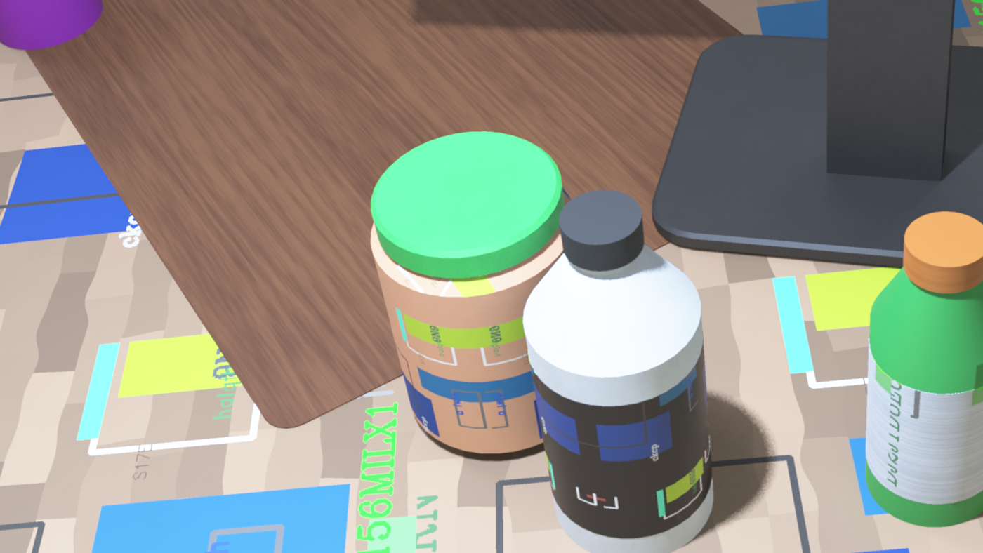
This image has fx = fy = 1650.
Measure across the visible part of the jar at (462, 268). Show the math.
Actual span ~ 13.8 cm
Endpoints: (443, 442), (478, 132)
Span in pixels = sqrt((478 - 443)**2 + (442 - 132)**2) = 312 px
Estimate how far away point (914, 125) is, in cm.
78.6
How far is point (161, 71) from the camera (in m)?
0.984
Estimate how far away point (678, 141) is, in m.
0.854
